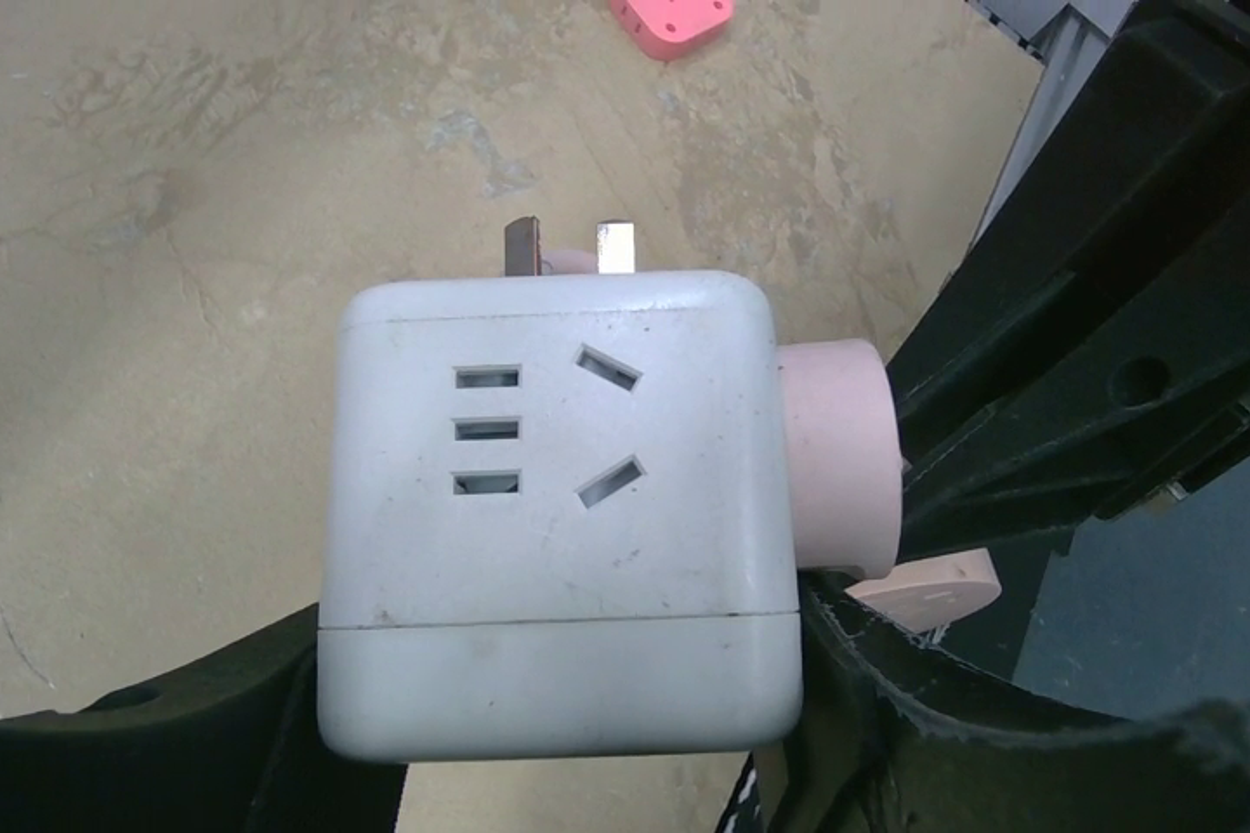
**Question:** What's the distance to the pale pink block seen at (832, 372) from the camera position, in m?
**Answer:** 0.112 meters

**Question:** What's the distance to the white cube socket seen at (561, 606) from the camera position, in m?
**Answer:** 0.088 meters

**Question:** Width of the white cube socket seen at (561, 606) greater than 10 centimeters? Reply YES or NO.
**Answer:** NO

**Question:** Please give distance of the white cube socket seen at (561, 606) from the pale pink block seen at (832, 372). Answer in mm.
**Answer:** 54 millimeters

